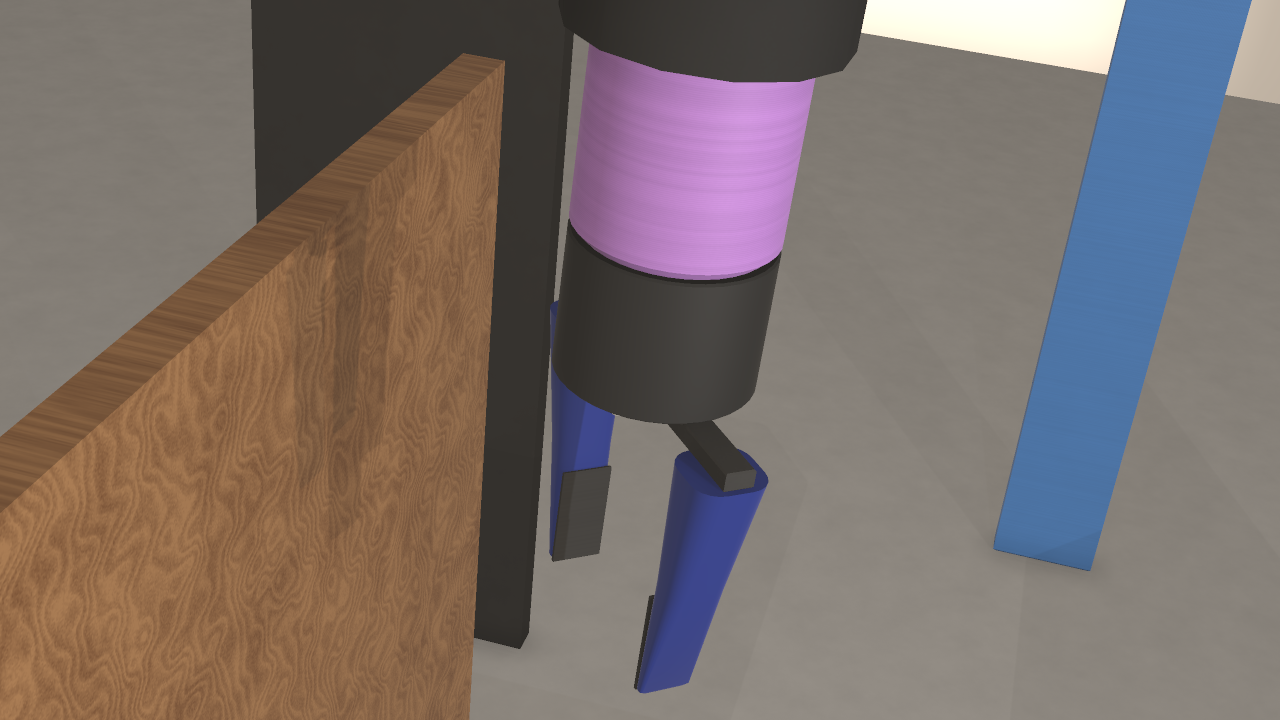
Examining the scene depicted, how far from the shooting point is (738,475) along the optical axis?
43.3 cm

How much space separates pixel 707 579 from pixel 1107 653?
1.776m

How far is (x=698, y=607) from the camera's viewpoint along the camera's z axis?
1.531 ft

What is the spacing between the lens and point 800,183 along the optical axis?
11.095 ft

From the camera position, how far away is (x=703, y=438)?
44.5 centimetres

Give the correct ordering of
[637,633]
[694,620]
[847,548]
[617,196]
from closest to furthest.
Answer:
[617,196] < [694,620] < [637,633] < [847,548]

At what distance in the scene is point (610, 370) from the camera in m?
0.444

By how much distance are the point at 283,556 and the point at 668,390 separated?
0.703 feet

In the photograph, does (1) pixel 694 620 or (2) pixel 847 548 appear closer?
(1) pixel 694 620

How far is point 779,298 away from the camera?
2.908 meters

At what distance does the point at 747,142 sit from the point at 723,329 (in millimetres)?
55

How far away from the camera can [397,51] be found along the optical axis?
1672 mm

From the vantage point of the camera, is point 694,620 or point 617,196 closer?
point 617,196

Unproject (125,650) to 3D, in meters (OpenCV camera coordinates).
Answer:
(-0.154, 0.087, 0.486)

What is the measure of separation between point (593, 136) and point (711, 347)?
0.065 m

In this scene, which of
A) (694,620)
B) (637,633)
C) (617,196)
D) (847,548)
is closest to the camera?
(617,196)

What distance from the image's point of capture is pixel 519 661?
1.983 meters

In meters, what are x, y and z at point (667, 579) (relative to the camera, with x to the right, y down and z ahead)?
(0.008, 0.062, 0.460)

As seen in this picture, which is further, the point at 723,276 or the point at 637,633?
the point at 637,633

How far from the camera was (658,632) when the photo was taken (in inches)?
18.55

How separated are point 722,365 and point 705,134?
2.75 inches

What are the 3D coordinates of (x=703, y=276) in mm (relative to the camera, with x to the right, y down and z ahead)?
(17, -22, 428)

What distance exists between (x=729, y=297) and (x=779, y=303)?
8.102ft
